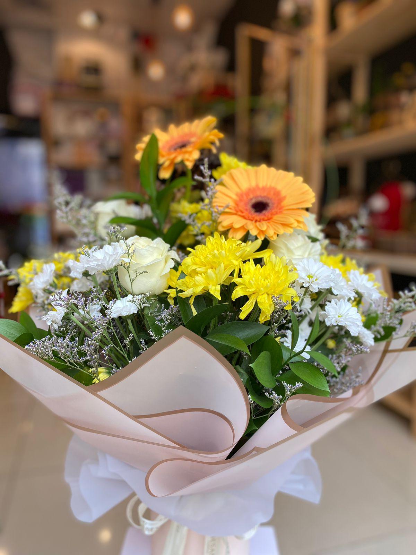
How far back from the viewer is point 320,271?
394 millimetres

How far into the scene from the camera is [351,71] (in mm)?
2512

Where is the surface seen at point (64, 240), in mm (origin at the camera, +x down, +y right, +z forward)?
(-383, -1506, 4258)

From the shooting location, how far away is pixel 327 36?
87.6 inches

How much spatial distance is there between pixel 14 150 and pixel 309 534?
5978 millimetres

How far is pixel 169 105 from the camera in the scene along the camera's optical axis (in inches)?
173

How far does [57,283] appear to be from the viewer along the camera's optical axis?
51cm

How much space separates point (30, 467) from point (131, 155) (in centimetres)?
371

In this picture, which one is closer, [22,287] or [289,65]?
[22,287]

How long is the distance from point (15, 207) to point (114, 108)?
2.26 m

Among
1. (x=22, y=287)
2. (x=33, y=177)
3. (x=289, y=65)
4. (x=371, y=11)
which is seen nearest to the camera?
(x=22, y=287)

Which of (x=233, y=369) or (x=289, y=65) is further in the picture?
(x=289, y=65)

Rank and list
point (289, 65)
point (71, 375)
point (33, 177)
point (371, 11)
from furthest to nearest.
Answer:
point (33, 177) > point (289, 65) > point (371, 11) > point (71, 375)

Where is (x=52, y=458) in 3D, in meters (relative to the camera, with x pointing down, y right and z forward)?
(0.56, -0.48, 1.25)

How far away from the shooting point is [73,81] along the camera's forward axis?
15.0ft

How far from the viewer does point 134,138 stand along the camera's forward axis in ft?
14.4

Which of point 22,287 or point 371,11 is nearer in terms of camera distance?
point 22,287

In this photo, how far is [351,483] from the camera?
46.6 inches

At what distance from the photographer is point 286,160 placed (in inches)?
93.6

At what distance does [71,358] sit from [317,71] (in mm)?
2222

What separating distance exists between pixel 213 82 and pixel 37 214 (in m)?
3.00

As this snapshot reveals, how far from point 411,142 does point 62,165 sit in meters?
3.44

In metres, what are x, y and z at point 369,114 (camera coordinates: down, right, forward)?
(-0.88, 0.87, 2.19)
